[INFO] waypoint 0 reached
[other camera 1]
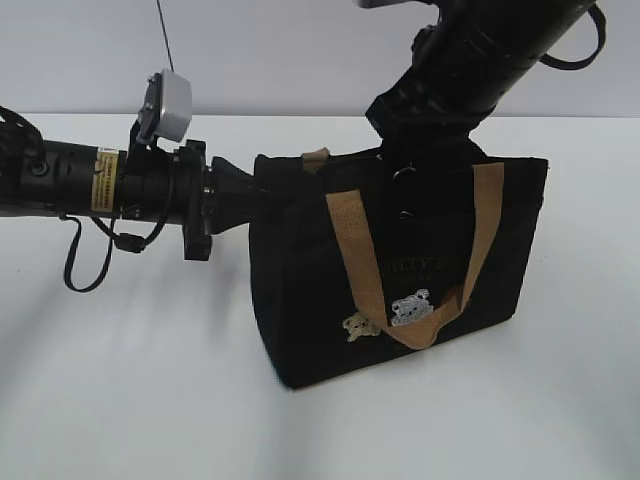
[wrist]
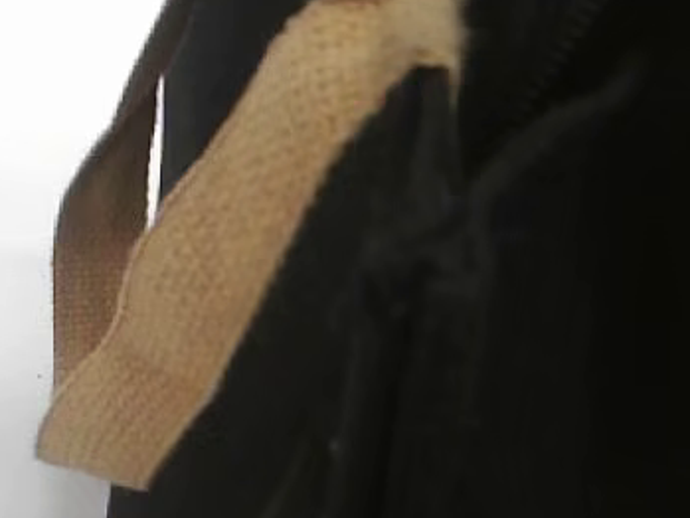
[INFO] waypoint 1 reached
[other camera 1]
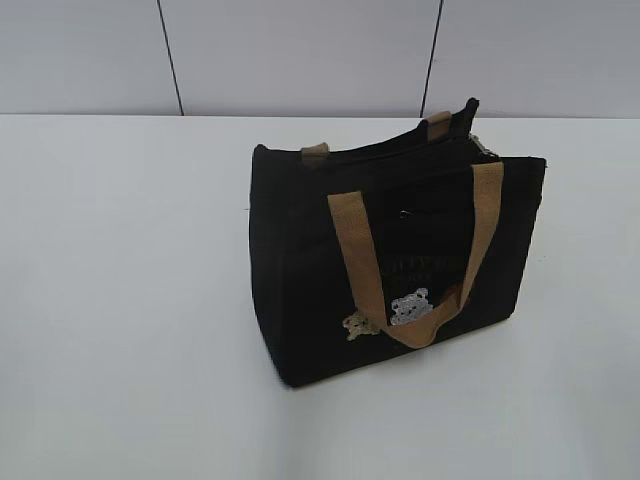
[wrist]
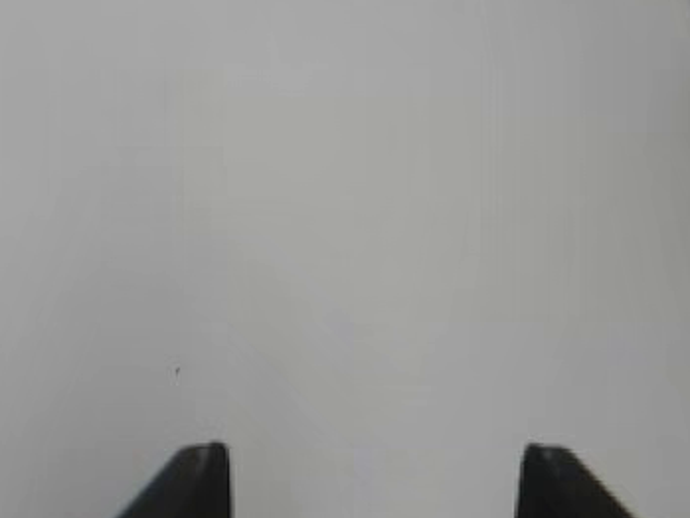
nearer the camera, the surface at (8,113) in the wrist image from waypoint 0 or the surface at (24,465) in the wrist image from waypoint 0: The surface at (24,465) in the wrist image from waypoint 0.
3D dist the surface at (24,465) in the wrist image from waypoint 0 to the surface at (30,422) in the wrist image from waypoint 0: 0.8 inches.
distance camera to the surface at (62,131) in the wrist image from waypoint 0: 18.6 inches.
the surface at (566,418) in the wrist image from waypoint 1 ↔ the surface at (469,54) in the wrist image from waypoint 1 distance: 7.6 inches.
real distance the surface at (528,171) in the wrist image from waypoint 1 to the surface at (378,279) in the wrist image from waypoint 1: 3.6 inches.
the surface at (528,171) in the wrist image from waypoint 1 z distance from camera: 17.6 inches.
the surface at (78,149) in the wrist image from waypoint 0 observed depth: 18.1 inches.
